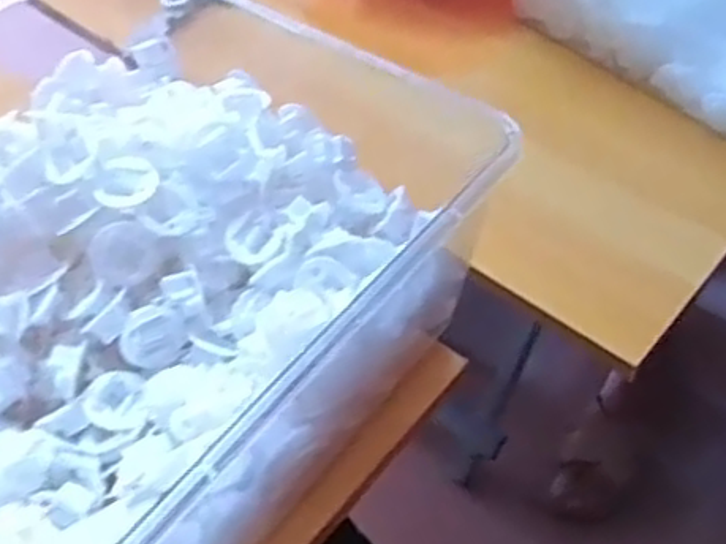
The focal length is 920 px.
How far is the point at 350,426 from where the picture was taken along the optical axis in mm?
470

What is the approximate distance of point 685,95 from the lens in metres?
0.664

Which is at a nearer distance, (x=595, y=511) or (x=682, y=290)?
(x=682, y=290)

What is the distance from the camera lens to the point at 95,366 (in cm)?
49.3

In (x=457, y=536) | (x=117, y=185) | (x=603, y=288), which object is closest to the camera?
(x=117, y=185)

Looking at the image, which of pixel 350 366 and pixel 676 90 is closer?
pixel 350 366

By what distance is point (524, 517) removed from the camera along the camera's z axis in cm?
98.8

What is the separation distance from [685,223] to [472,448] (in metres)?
0.461

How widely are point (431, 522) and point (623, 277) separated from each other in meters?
0.494

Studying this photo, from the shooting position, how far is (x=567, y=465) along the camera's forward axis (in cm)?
100.6

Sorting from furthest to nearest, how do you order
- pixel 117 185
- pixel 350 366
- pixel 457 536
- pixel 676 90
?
pixel 457 536
pixel 676 90
pixel 117 185
pixel 350 366

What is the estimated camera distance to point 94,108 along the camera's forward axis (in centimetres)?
56.2

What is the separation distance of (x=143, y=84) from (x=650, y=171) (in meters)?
0.339

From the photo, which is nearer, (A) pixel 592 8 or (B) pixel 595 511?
(A) pixel 592 8

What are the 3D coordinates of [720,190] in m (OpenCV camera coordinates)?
(0.245, -0.055, 0.614)

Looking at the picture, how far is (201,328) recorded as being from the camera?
1.629 feet

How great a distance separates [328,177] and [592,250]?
18.4 cm

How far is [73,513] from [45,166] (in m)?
0.176

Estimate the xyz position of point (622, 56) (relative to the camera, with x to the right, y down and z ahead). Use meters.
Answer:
(0.204, -0.170, 0.702)

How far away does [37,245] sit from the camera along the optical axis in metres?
0.495

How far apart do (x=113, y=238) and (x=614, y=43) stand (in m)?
0.420

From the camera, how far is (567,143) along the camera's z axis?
0.630 metres

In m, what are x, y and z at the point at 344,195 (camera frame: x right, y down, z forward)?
(-0.010, -0.042, 0.504)
